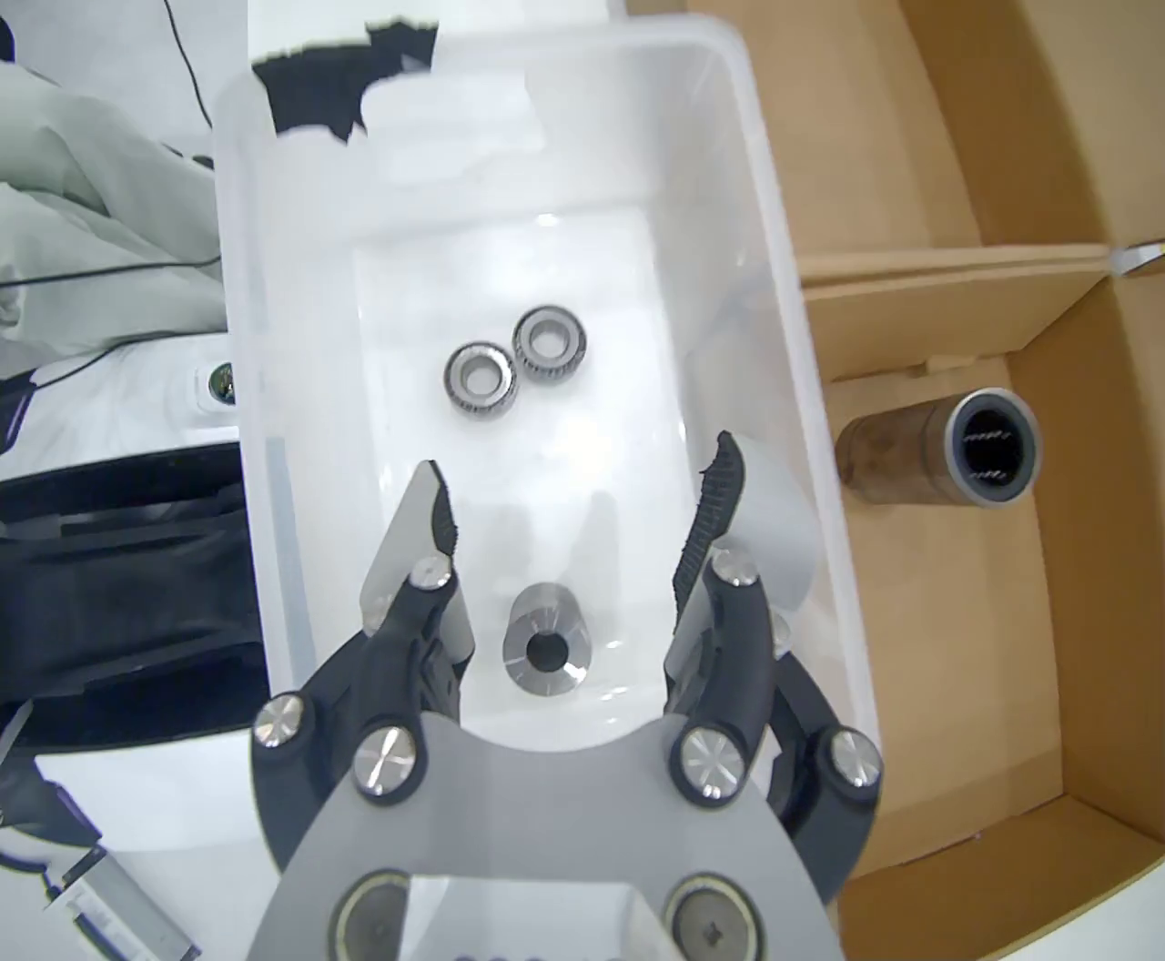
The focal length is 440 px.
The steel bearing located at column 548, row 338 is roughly 38 mm across.
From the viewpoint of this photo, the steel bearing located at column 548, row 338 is 237 mm away.
